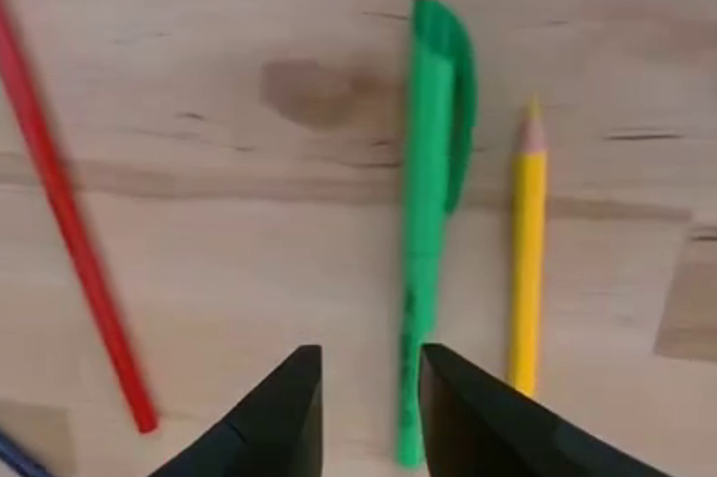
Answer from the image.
Would the yellow pencil at <532, 158> mostly fit inside a crop of the image's right half? Return JSON. -> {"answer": "yes"}
If this image were a map with north pointing down, which of the green pen at <442, 85> or the yellow pencil at <532, 158> would lie further north? Return JSON. -> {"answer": "the yellow pencil"}
